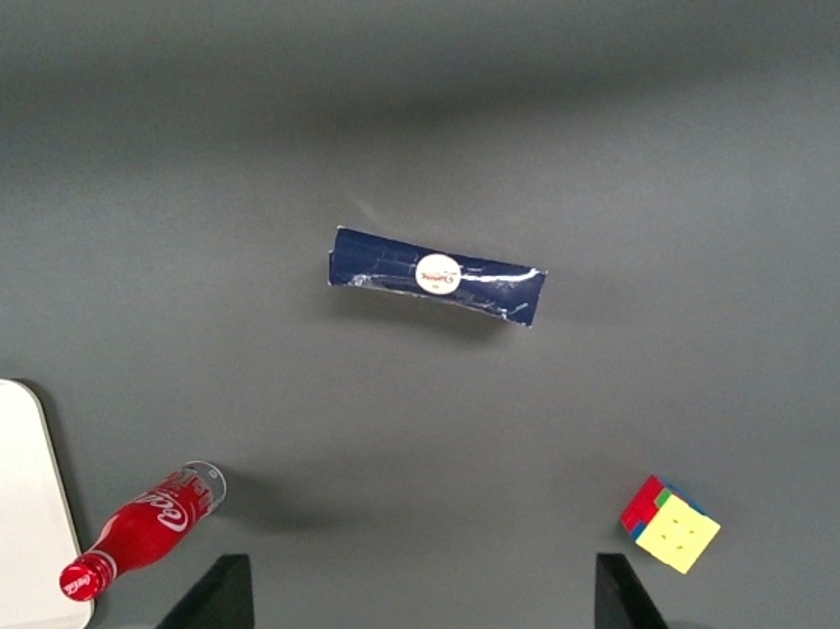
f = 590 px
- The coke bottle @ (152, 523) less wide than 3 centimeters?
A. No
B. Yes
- A
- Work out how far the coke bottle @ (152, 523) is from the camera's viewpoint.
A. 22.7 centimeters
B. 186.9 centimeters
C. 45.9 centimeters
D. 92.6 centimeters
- C
